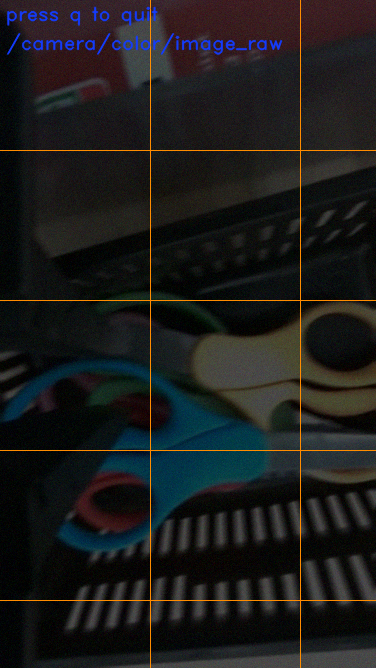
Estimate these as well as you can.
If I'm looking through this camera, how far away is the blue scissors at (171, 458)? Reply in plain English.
The range from the camera to the blue scissors at (171, 458) is 10.9 centimetres.
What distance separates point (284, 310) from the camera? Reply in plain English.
The camera sees point (284, 310) at a depth of 12.7 centimetres.
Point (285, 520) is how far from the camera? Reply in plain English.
The camera is separated from point (285, 520) by 12.8 centimetres.
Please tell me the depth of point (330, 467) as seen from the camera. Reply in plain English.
The camera depth at point (330, 467) is 11.3 centimetres.
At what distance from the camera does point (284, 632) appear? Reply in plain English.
In camera coordinates, point (284, 632) has a depth of 9.5 centimetres.
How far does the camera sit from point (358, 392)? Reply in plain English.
Point (358, 392) lies at roughly 11.8 centimetres from the camera.
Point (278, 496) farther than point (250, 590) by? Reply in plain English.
The depth of point (278, 496) exceeds that of point (250, 590) by 2.9 centimetres.
